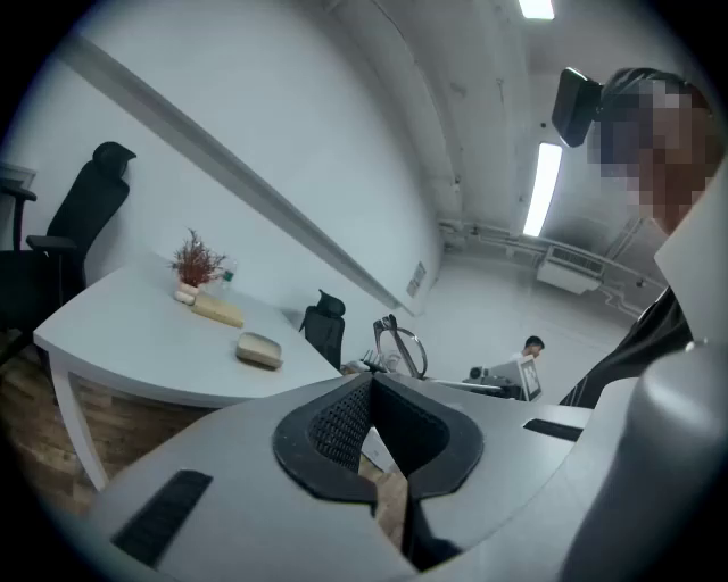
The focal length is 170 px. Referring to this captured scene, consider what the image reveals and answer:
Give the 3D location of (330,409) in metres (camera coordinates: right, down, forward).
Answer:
(-0.016, 0.053, 0.067)

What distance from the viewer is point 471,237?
2.670 meters

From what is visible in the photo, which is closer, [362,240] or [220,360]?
[220,360]

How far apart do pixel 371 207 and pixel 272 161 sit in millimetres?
961

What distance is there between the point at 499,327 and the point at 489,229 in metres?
1.608

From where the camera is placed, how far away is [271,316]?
3.395 feet

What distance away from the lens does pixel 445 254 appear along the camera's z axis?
10.996 ft

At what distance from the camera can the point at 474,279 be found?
2853mm

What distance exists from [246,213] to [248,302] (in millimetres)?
602

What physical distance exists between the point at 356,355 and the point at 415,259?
165.7 cm

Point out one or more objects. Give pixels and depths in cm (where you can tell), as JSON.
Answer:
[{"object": "case", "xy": [257, 350]}, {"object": "small plant", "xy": [195, 262]}, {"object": "glasses", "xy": [399, 344]}, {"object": "yellowish block", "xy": [216, 308], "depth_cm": 57.0}]

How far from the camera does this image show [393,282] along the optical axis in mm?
2228

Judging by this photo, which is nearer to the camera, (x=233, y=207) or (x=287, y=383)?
(x=287, y=383)

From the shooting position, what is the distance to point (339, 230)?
138.6 cm

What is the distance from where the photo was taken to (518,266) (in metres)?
2.486

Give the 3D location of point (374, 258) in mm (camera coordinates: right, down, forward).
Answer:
(89, -342, 1821)

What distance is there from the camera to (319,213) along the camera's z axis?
1.201m

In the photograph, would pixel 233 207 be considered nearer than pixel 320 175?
Yes
